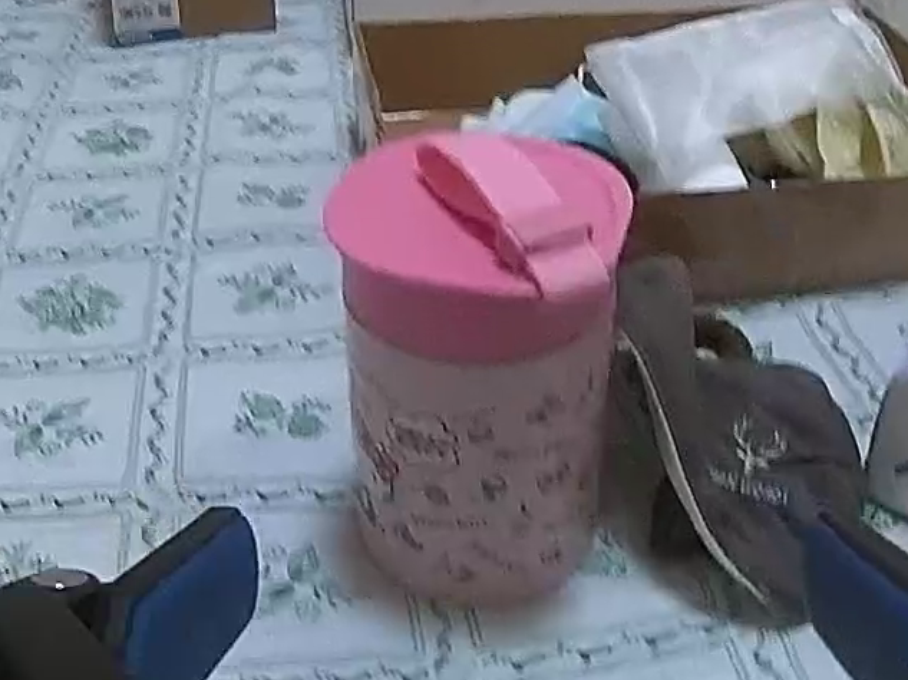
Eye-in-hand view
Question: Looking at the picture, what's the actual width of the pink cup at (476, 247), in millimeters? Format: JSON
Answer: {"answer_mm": 76}

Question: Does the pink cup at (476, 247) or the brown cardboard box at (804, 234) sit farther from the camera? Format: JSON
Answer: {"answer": "brown cardboard box"}

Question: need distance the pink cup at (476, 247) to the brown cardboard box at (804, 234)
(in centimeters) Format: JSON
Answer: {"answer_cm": 23.1}

